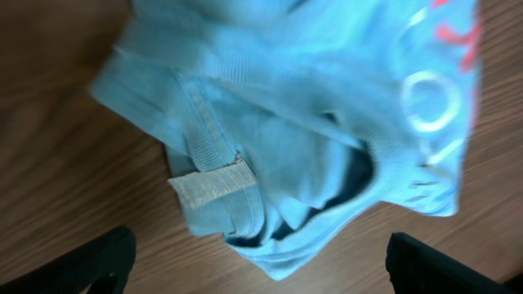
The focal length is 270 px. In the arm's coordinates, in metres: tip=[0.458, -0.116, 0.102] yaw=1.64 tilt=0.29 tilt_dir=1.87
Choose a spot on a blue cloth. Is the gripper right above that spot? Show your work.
Blue cloth: at (224, 94)
Going straight down, the gripper lands at: (223, 149)
Gap right in the picture: about 0.002 m
Gap up in the picture: about 0.035 m
Picture right, in the arm's axes = (cos(yaw), sin(yaw)) = (cos(1.64), sin(1.64)) = (-0.069, 0.998)
Picture up, in the arm's axes = (-sin(yaw), cos(yaw)) = (-0.998, -0.069)
Move = gap right * picture right + gap up * picture up = 0.002 * (-0.069, 0.998) + 0.035 * (-0.998, -0.069) = (-0.035, 0.000) m
Goal = tip + move = (0.458, -0.116) + (-0.035, 0.000) = (0.423, -0.116) m
Distance to move = sqrt((-0.035)^2 + 0.000^2) = 0.035 m
Lined up (within 0.02 m)? 0.035 >= 0.02, so no
